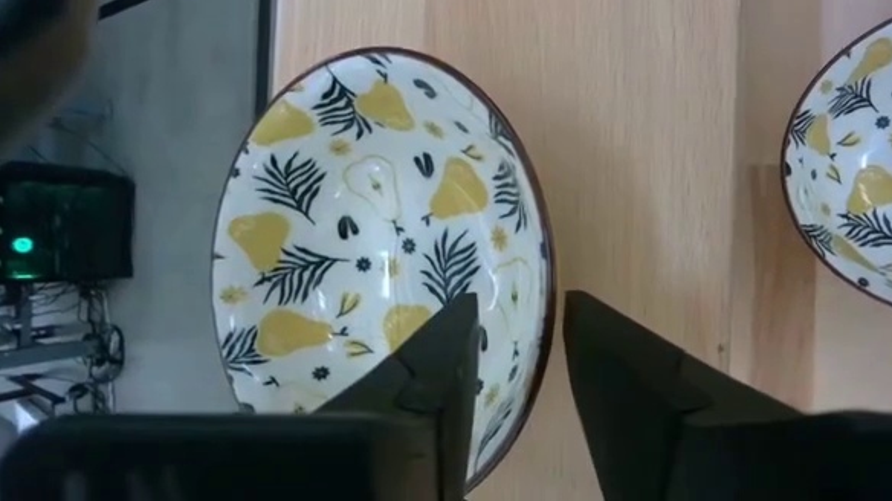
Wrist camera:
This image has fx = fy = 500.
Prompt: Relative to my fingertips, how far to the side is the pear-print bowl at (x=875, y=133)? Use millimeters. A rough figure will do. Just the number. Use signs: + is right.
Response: 171

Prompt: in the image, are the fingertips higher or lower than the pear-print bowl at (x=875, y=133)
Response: lower

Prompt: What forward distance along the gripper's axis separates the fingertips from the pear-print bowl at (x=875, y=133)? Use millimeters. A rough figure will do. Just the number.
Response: 130

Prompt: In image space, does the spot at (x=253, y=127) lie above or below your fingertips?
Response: above

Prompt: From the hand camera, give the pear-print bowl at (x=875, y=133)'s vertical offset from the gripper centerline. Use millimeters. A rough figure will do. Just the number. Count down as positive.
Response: -21

